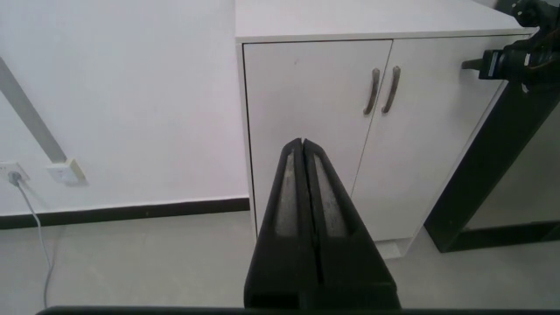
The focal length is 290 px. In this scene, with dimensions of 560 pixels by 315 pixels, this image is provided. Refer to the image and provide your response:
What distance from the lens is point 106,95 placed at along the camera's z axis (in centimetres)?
75.6

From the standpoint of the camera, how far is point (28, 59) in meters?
0.677

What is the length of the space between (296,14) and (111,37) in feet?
1.477

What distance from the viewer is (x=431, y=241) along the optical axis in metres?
1.058

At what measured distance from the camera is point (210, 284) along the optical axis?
0.923 metres

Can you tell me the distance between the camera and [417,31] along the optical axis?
0.455 metres

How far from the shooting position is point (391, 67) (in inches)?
19.34

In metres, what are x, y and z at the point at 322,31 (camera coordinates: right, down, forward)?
(0.066, -0.196, 0.437)

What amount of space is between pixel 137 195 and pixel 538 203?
1309mm

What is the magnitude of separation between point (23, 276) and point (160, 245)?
1.414 ft

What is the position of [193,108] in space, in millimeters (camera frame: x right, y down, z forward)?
(-239, -149, 809)

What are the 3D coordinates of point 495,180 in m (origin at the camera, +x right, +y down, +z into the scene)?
(0.571, 0.052, 0.754)

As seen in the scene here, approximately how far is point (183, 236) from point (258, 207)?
495 mm

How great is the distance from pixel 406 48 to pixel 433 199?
0.465 metres

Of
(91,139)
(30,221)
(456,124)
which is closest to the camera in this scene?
(456,124)

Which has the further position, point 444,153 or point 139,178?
point 139,178

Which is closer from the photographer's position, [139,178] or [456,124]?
[456,124]

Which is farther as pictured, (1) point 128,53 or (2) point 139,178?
(2) point 139,178

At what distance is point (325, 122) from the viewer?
0.548m

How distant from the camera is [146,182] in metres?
0.980

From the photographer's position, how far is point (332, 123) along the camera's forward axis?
553 millimetres

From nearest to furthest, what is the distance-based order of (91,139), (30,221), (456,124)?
(456,124) < (91,139) < (30,221)

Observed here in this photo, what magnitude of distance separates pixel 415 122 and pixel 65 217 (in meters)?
1.181
